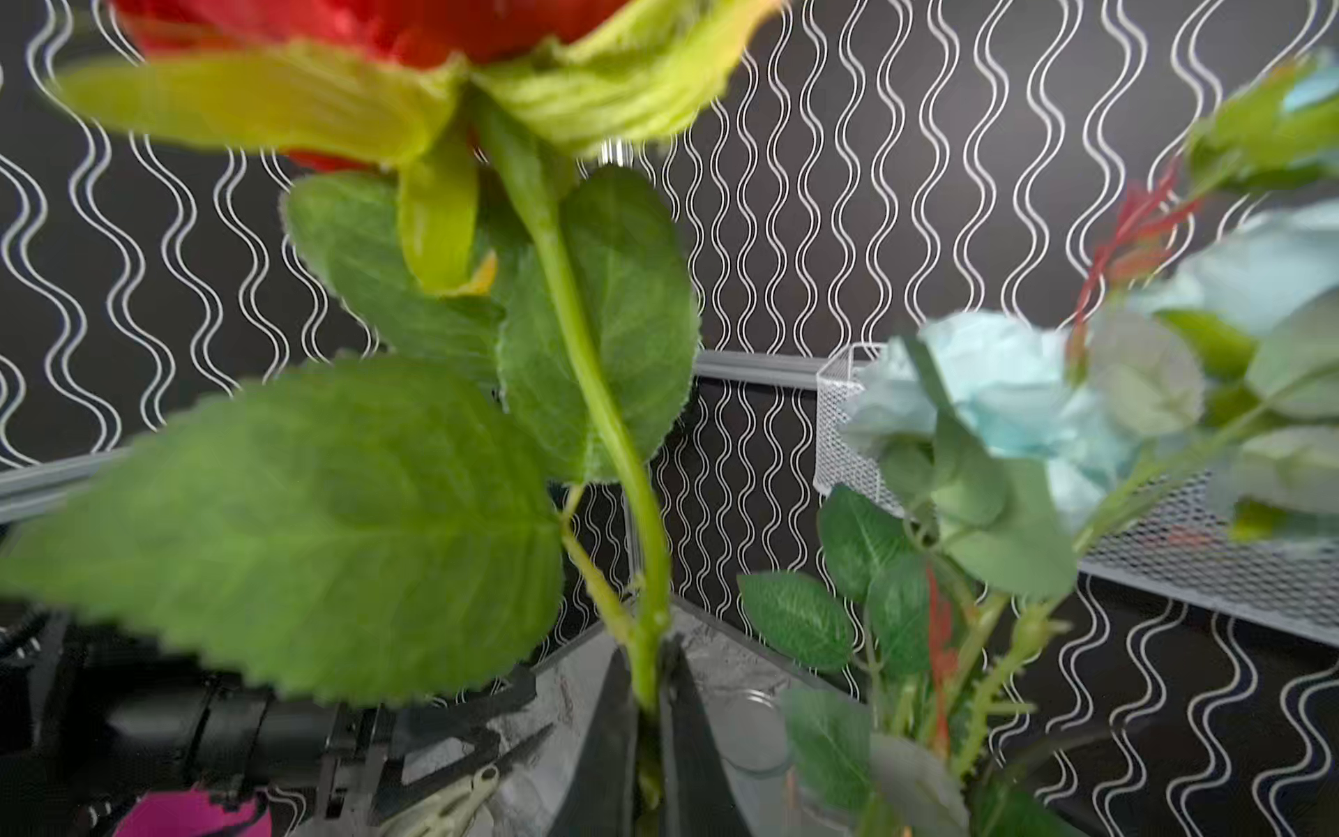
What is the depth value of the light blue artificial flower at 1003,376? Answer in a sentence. The light blue artificial flower at 1003,376 appears at a camera distance of 113mm.
